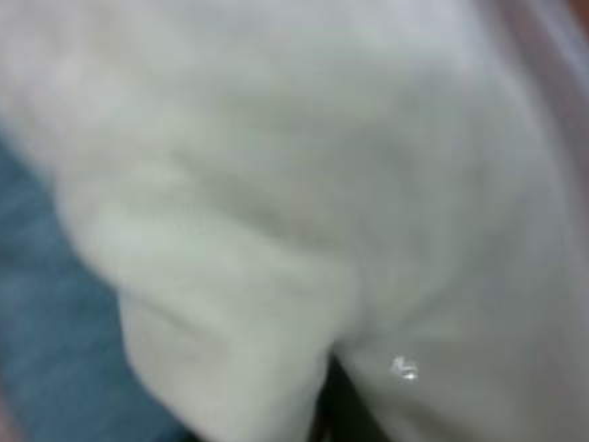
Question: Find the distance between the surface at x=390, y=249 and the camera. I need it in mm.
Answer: 276 millimetres.

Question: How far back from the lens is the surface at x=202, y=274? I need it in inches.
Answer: 9.6 inches.

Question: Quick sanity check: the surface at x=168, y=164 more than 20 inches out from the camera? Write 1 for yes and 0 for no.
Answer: 0

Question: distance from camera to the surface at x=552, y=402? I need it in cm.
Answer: 28.5 centimetres.

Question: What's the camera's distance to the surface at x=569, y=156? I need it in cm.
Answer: 32.0 centimetres.

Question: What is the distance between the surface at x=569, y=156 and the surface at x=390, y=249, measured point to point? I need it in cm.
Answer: 16.3 centimetres.

